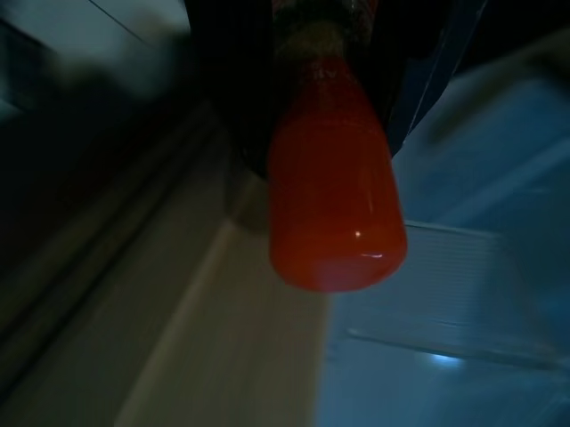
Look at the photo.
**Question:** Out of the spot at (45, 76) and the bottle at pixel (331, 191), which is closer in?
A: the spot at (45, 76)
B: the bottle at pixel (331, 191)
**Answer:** B

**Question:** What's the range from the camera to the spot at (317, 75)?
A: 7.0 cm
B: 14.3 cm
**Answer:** A

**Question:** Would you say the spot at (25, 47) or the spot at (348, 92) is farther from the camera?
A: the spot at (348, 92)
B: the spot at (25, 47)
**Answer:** B

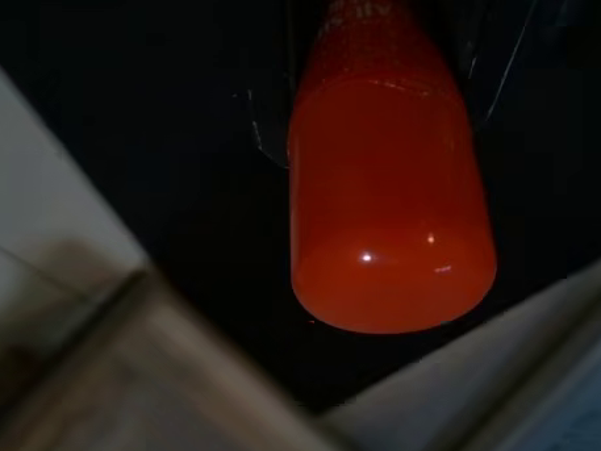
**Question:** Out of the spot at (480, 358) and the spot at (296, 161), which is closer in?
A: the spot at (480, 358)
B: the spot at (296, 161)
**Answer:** B

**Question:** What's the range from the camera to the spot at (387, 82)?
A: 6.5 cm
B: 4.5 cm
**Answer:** A

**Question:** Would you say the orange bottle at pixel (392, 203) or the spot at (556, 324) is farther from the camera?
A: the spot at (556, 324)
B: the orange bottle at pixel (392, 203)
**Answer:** A

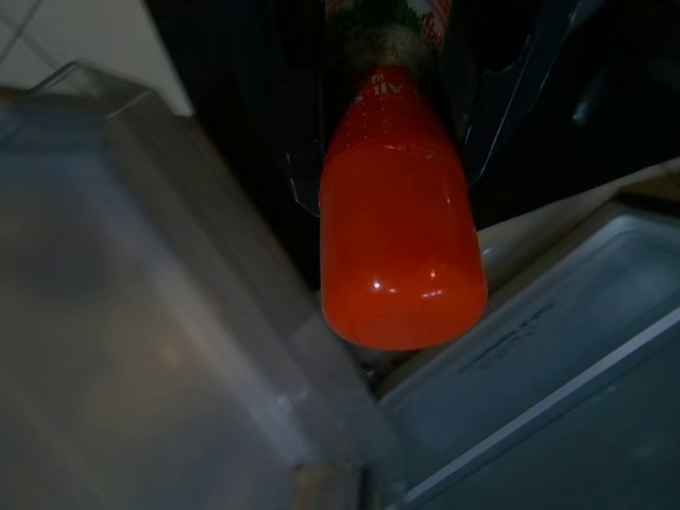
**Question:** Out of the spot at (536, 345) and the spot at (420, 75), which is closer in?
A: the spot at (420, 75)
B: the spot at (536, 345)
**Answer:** A

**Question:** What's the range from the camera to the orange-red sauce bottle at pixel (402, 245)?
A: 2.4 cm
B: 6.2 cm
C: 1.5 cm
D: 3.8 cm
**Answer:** B

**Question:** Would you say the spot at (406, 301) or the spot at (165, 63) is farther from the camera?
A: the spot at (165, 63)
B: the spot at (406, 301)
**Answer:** A

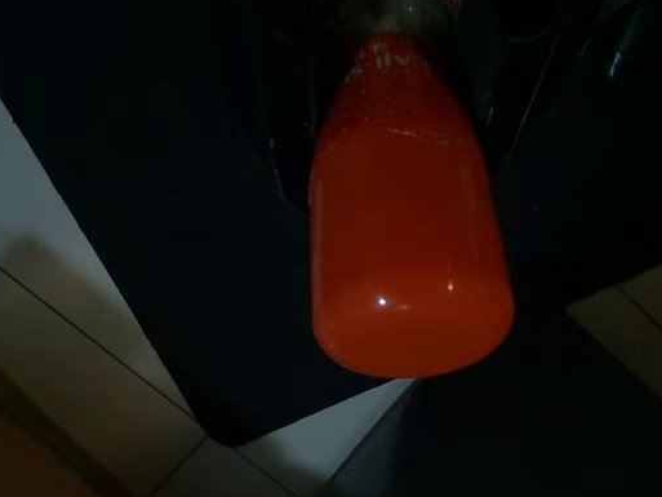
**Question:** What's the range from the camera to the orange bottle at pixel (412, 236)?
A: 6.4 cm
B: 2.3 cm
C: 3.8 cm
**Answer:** A

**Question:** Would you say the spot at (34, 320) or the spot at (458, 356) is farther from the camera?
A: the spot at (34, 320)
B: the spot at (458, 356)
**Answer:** A

